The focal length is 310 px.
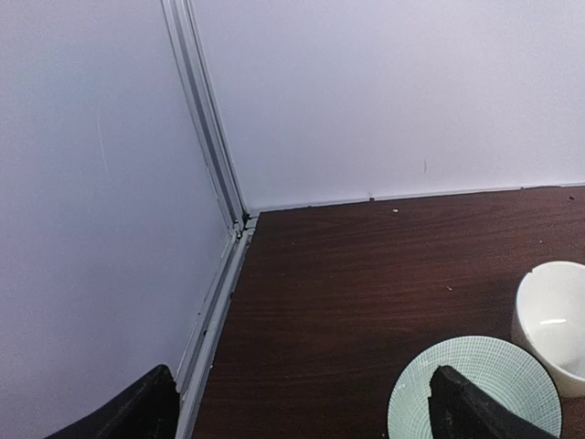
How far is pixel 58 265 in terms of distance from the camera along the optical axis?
0.565 ft

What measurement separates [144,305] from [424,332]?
0.866 ft

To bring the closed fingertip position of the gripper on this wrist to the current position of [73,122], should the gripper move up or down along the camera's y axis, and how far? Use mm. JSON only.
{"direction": "up", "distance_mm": 139}

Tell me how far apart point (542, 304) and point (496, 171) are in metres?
0.31

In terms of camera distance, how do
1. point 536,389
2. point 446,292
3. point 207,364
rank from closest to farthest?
point 536,389
point 207,364
point 446,292

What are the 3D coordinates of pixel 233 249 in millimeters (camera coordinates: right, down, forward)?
(-97, 29, 439)

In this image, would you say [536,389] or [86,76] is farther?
[86,76]

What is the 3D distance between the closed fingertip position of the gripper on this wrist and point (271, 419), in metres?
0.15

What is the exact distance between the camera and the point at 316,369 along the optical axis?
244mm

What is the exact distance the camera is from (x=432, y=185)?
0.46 metres

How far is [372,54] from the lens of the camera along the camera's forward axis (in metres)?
0.36

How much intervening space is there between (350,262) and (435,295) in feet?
0.34

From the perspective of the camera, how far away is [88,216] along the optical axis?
0.684 ft

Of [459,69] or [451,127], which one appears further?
[451,127]

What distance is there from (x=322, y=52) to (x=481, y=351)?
388 millimetres

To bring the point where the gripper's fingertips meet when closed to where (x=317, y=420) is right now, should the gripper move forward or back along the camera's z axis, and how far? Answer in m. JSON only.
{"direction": "forward", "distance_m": 0.111}

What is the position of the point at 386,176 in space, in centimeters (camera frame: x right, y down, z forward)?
(13.3, -8.2, 46.3)

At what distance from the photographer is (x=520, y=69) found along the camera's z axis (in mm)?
338

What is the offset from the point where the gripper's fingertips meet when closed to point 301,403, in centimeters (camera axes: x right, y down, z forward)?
(-0.1, 8.6, 12.5)

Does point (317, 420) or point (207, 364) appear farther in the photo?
point (207, 364)

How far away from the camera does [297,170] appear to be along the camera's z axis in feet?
1.55

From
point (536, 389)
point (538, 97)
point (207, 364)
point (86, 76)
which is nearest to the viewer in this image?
point (536, 389)

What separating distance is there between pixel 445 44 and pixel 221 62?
12.47 inches

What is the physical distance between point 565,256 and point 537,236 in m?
0.05

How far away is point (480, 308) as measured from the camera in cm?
25.7

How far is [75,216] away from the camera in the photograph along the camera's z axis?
194 millimetres

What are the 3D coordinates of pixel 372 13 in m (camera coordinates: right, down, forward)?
(0.095, -0.286, 0.333)
